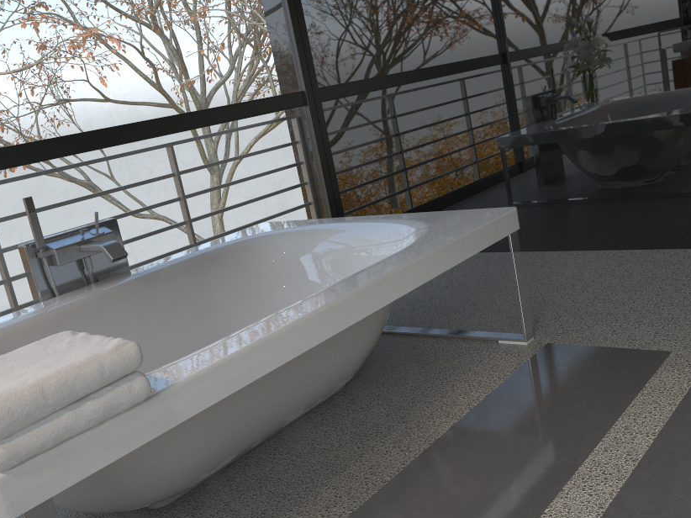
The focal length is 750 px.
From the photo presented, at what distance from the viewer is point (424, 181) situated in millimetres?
4320

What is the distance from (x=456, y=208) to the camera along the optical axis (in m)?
4.24

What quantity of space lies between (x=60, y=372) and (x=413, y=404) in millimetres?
1331

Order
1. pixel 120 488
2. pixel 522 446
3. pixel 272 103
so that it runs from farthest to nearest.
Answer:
1. pixel 272 103
2. pixel 522 446
3. pixel 120 488

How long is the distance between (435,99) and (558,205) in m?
0.90

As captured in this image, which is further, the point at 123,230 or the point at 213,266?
the point at 123,230

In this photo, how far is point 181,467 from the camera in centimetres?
196

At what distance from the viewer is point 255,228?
340 cm

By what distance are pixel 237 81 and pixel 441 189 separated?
15.3 meters

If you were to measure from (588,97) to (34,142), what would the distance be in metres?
2.58

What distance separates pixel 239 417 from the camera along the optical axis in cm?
205

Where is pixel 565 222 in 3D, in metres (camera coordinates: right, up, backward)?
(1.13, 0.19, -3.85)

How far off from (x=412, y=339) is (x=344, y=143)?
191 centimetres

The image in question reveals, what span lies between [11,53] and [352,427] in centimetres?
365

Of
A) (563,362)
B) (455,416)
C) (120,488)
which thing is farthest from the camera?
(563,362)

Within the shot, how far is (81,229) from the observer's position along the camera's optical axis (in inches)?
113

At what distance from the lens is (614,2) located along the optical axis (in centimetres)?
338

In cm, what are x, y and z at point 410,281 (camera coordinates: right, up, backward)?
(19, -7, -218)

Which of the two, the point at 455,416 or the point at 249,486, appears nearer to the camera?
the point at 249,486

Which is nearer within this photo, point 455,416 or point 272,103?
point 455,416

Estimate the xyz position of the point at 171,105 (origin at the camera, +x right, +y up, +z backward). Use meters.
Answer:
(-3.96, 3.50, -16.94)

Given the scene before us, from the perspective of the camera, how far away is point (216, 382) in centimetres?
163

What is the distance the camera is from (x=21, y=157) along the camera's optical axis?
3.25 m
